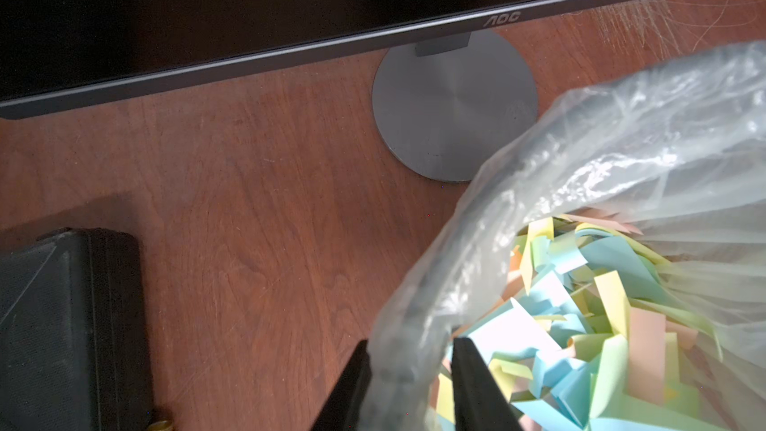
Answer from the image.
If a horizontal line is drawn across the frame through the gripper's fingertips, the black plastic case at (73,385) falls below it.
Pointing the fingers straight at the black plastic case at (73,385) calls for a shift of 27.1 cm left and 15.7 cm down.
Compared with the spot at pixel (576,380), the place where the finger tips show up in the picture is higher.
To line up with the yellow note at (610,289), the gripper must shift right.
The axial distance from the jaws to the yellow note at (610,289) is 6.6 cm.
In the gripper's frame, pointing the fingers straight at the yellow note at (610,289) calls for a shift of 11.2 cm right and 4.9 cm down.
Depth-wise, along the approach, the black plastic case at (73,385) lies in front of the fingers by 7.7 cm.
